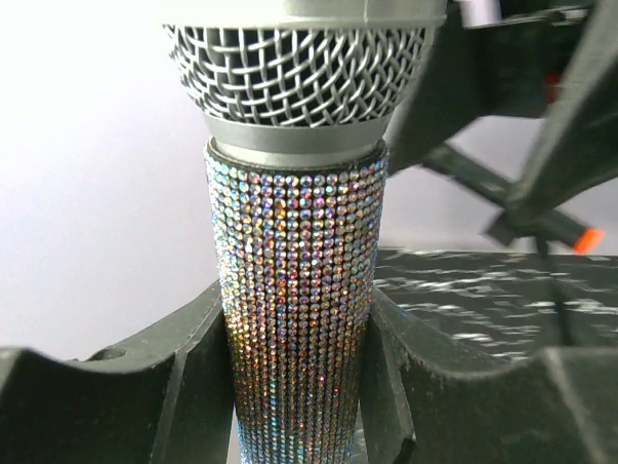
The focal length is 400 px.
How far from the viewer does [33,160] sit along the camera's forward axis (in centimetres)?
66.3

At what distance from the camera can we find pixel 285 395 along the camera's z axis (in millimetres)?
102

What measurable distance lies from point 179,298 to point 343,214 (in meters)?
0.697

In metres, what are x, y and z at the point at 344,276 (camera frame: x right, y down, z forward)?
(0.008, 0.010, 0.094)

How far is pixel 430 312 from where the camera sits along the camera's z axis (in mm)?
819

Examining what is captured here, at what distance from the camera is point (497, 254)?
0.845 m

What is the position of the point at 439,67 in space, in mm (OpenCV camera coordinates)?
(67, -85, 207)

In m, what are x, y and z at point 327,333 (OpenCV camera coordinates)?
(0.004, 0.022, 0.088)

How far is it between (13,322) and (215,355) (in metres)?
0.869

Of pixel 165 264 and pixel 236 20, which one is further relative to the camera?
pixel 165 264

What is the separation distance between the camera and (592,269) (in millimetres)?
725

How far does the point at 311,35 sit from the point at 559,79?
192 mm

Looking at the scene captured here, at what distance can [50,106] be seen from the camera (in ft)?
2.108

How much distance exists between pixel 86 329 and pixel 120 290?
109mm

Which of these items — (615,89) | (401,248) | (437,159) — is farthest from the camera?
(401,248)

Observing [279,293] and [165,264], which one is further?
[165,264]

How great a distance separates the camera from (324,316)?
97 mm

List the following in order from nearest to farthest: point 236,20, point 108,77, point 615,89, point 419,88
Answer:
point 236,20
point 615,89
point 419,88
point 108,77

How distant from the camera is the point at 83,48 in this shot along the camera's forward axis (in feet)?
2.041

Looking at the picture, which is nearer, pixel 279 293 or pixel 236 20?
pixel 236 20

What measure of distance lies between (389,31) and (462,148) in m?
0.752

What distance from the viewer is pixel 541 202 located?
0.143m

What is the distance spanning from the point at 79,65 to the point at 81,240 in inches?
11.54
